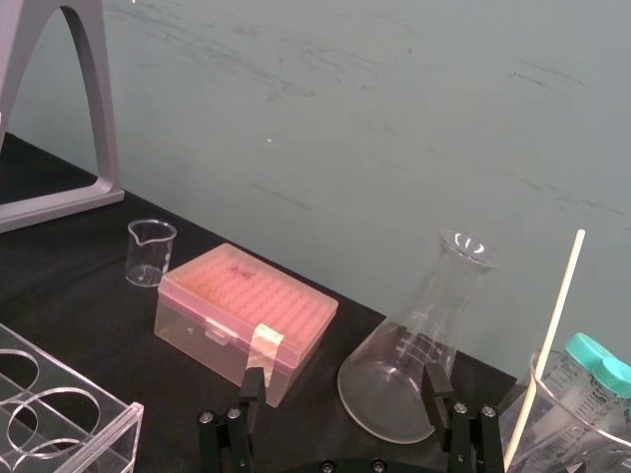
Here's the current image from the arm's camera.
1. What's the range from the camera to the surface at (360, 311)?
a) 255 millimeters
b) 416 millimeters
b)
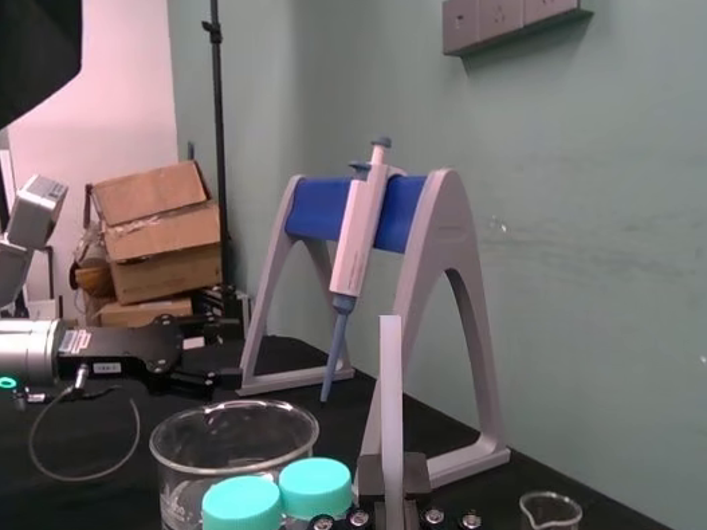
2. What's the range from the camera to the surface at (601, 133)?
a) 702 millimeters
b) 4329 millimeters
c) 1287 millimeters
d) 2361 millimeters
a)
